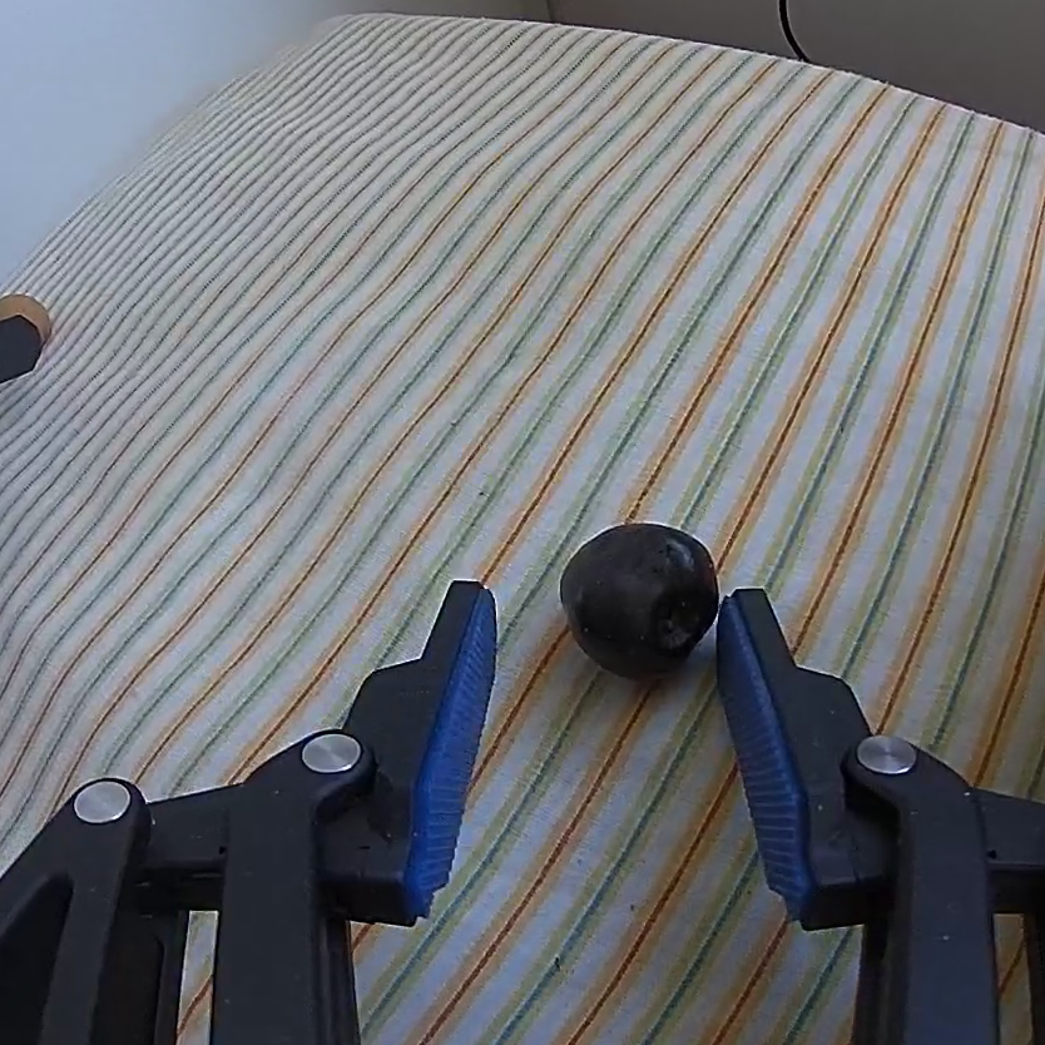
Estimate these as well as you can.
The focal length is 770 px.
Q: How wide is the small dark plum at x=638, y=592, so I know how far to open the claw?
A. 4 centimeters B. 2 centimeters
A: B
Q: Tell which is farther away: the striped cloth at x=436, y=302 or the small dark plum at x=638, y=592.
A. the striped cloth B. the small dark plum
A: A
